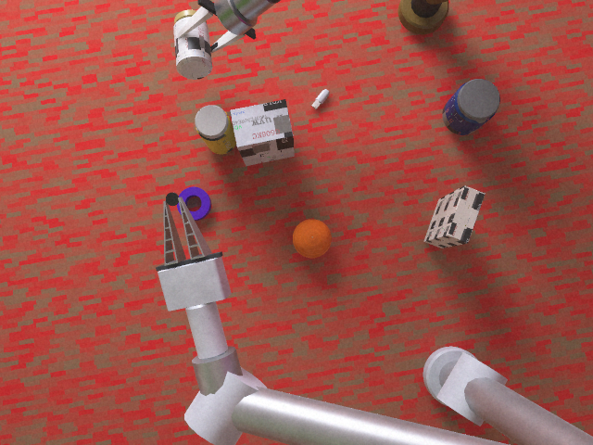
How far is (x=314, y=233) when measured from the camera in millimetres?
1013

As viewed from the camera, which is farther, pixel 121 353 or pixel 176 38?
pixel 121 353

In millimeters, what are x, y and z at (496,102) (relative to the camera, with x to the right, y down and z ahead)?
(354, -213, 989)

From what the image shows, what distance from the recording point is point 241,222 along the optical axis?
3.551 feet

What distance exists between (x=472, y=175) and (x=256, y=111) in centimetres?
44.8

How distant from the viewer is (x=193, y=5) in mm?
1124

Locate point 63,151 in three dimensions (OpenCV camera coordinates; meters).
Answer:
(-0.458, -0.139, 1.097)

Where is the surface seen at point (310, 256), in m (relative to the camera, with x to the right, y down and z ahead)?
(0.026, 0.062, 1.028)

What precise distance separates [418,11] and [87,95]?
0.67m

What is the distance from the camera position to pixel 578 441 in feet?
2.21

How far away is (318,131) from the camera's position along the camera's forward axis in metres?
1.10

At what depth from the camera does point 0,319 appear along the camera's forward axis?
3.500 ft

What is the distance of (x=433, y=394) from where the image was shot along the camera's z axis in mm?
1018

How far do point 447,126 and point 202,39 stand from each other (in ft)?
1.61

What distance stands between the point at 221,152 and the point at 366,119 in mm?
291

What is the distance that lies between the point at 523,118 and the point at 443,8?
26.5cm

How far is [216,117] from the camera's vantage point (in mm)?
964

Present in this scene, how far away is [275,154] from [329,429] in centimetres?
52.9

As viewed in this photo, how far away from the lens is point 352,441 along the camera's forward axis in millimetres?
672
